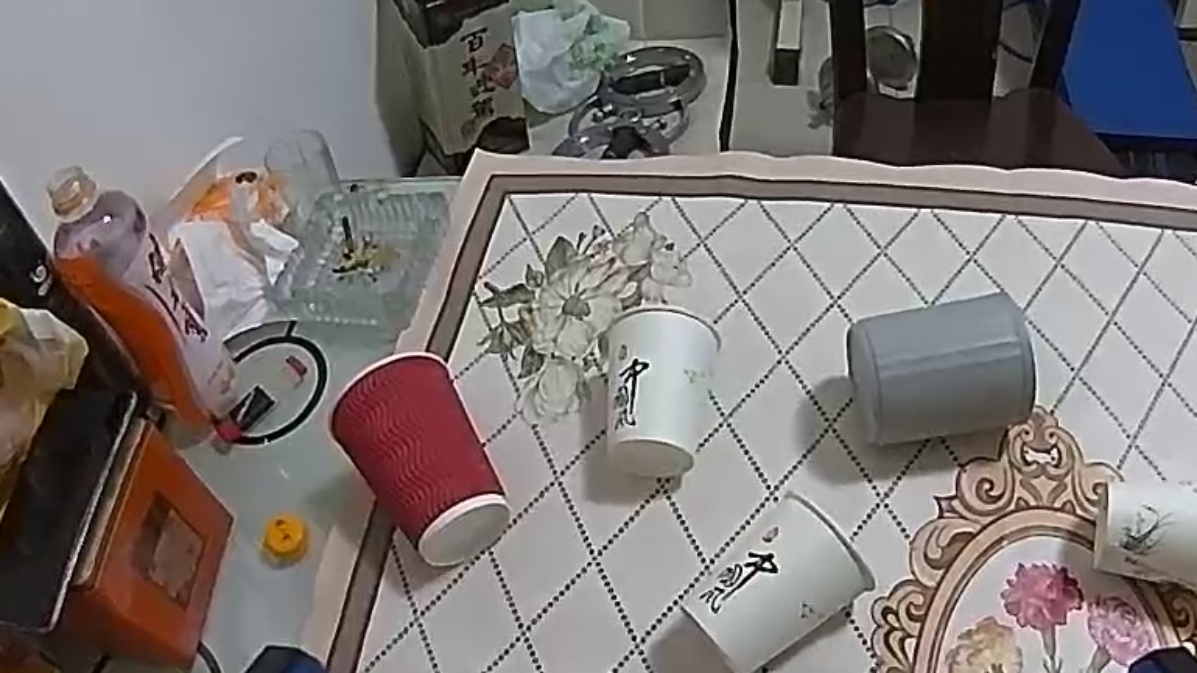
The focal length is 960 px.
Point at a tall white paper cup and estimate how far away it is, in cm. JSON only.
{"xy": [656, 348], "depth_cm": 56.8}
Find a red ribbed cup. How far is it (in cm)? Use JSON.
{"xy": [405, 432], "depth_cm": 52.6}
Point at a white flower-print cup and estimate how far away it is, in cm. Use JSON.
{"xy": [1193, 538], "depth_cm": 47.6}
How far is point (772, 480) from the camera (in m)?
0.58
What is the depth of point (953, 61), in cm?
126.3
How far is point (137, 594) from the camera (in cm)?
46.4
